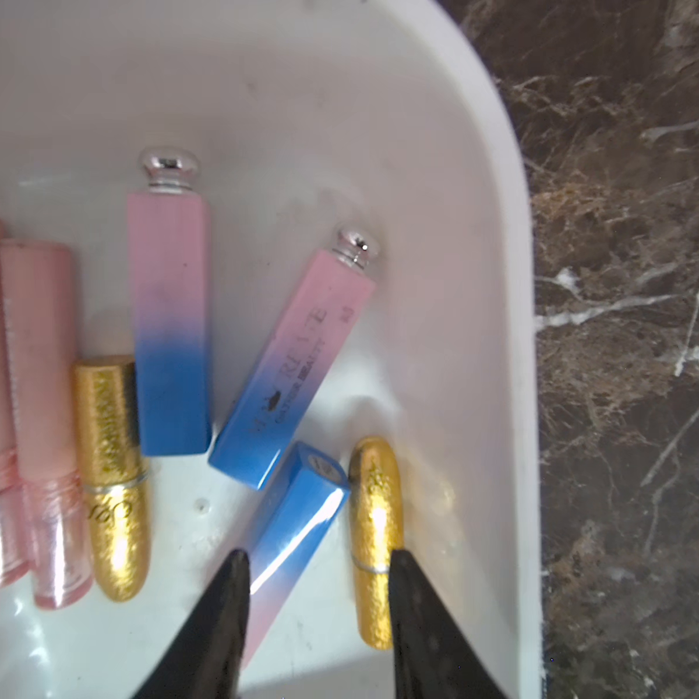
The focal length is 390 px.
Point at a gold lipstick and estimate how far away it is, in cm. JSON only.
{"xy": [377, 544], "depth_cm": 13.1}
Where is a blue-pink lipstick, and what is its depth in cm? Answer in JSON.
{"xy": [300, 527], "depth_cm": 12.4}
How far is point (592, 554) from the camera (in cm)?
17.3
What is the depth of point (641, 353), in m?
0.16
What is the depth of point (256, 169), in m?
0.12
